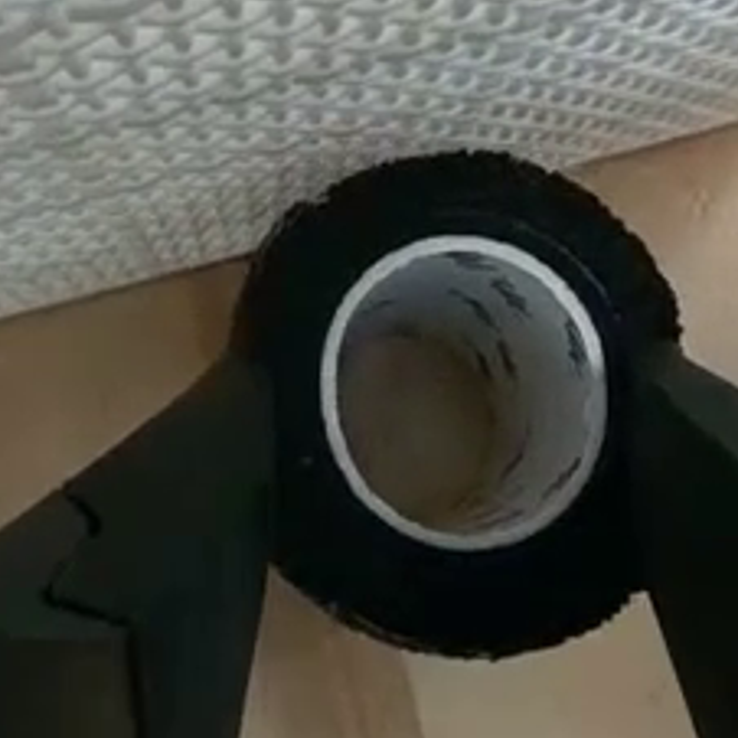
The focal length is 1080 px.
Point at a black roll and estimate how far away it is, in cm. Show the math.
Pixel: (462, 213)
Edges: (442, 154), (502, 656)
Size in the image = √((502 - 442)² + (656 - 154)²) = 506 px
Physical size ≈ 5.0 cm
Distance from the camera = focal length × physical size / size in the image = 1080 × 5.0 / 506 = 10.7 cm
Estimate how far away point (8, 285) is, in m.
0.137
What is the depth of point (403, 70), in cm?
9.8
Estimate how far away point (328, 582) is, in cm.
10.0
